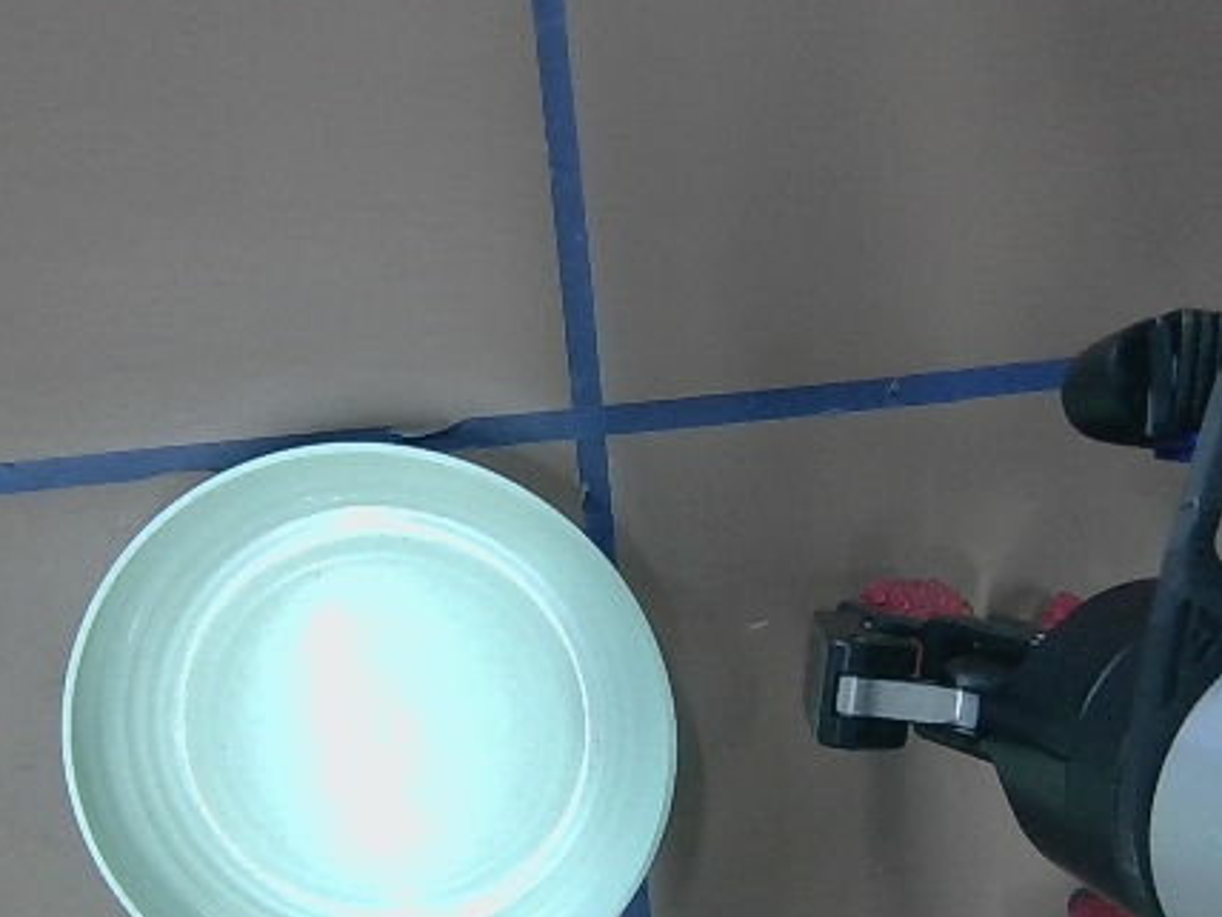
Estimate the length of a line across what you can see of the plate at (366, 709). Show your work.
Real size ≈ 19.8 cm
Edge pixels: (71, 658), (666, 807)
Size in pixels = √((666 - 71)² + (807 - 658)²) = 613 px
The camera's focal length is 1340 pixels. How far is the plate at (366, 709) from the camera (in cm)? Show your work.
Depth = focal length × real size / size in pixels = 1340 × 19.8 / 613 = 43.3 cm
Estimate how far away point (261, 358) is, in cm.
42.8
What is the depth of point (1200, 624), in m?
0.248
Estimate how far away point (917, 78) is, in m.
0.416
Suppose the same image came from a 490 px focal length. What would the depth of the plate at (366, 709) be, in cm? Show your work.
Depth = focal length × real size / size in pixels = 490 × 19.8 / 613 = 15.8 cm
